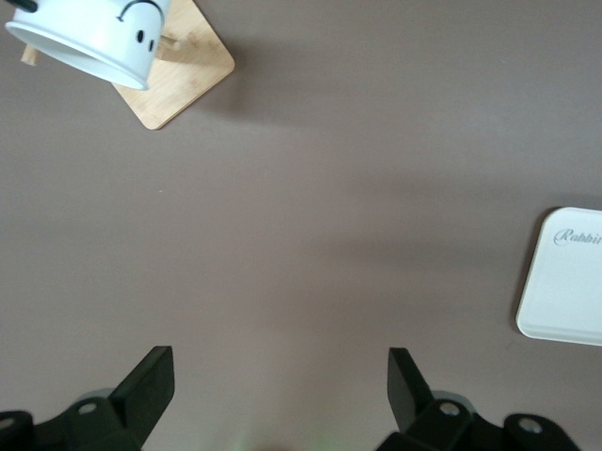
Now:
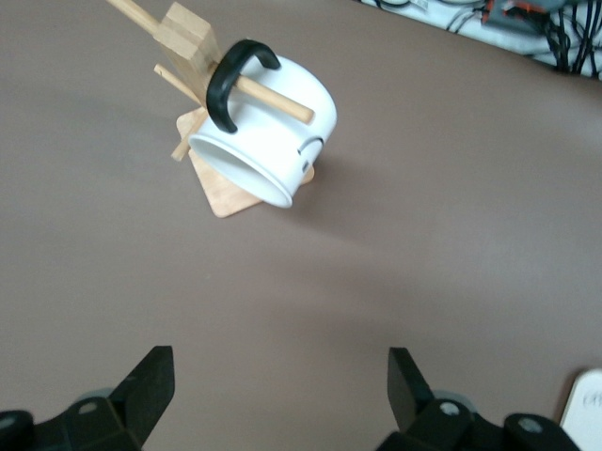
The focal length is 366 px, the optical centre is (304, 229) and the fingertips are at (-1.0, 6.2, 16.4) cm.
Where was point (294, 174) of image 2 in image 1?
[130, 49]
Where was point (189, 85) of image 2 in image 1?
out of view
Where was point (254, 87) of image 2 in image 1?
out of view
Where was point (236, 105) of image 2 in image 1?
out of view
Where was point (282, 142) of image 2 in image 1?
[97, 10]
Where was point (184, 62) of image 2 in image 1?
out of view
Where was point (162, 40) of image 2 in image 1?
out of view
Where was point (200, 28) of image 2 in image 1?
out of view
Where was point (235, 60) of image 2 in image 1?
out of view
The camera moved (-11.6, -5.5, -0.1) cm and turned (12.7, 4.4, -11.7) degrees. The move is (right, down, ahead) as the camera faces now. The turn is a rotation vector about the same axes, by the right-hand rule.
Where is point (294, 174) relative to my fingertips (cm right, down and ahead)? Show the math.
Match in image 1: (130, 49)
Lens distortion: small
Corrected for the turn = (130, 49) rotated by (-12.7, -4.4, 11.7) degrees = (142, 105)
Disparity in x = 142 - 294 = -152 px
Pixels from centre = 142 - 304 = -162 px
Depth = (focal length * move right - pixels from centre * move ahead) / disparity = (366 * (-11.6) - (-162) * (-0.1)) / (-152) = (-4245.6 - 16.2) / (-152) = -4261.8 / (-152) = 28.0 cm
Right of the camera = (x - centre x) * depth / focal length = (294 - 304) * 28.0 / 366 = -0.8 cm
Down from the camera = (y - centre y) * depth / focal length = (174 - 229) * 28.0 / 366 = -4.2 cm
Offset = (right, down, depth) - fingertips = (-0.8, -4.2, 28.0) - (-1.0, 6.2, 16.4) = (0.2, -10.4, 11.6) cm
Between the fingers? no
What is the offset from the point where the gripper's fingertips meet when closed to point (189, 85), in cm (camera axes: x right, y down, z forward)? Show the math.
Match in image 1: out of view, so can't triangulate
Estimated depth ~ 27.3 cm
Right of the camera ~ -8.6 cm
Down from the camera ~ -10.9 cm
Offset = (right, down, depth) - fingertips = (-8.6, -10.9, 27.3) - (-1.0, 6.2, 16.4) = (-7.6, -17.1, 10.9) cm
Between the fingers? no
